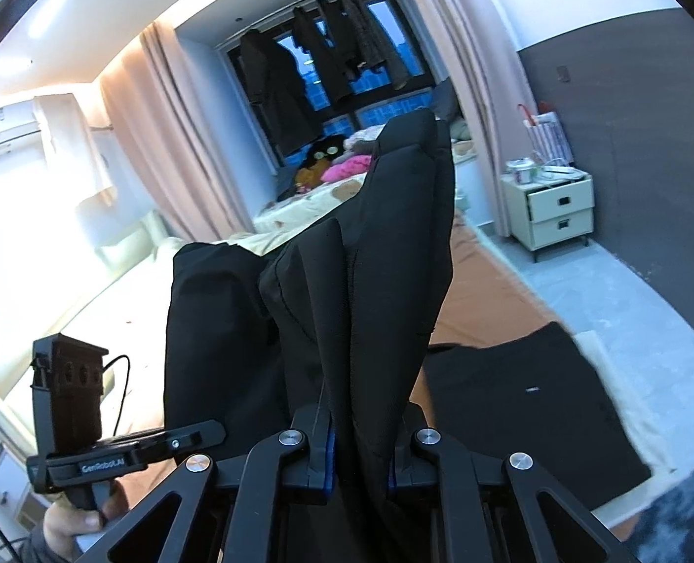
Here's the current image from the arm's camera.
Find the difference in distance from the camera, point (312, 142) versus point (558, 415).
183 cm

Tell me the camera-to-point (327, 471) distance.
7 cm

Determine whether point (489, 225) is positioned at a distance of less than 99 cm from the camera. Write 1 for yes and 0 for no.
0

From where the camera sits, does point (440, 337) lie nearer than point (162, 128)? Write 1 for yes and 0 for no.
1

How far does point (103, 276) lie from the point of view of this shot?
135 cm

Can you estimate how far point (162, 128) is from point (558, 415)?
219 cm

